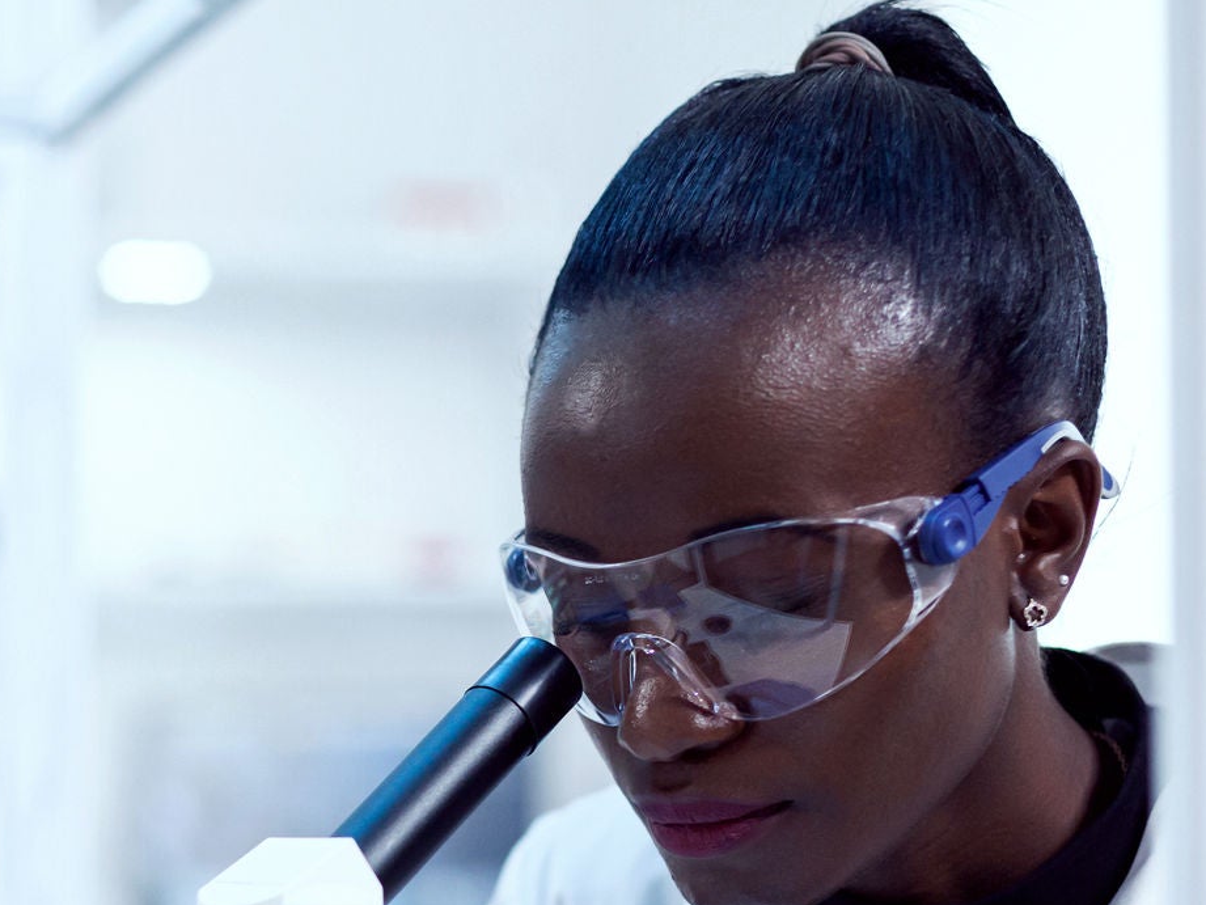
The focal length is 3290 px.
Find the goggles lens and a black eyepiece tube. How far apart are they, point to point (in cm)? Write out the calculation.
Goggles lens: pixel (733, 612), depth ≈ 118.1 cm
Black eyepiece tube: pixel (462, 760), depth ≈ 117.5 cm
Gap across the image ≈ 11.1 cm
Depth gap = 118.1 − 117.5 = 0.6 cm
Distance = √(gap across the image² + depth gap²) = √(11.1² + 0.6²) = 11.1 cm
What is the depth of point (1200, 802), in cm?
91.3
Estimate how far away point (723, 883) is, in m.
1.279
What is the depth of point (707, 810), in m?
1.260
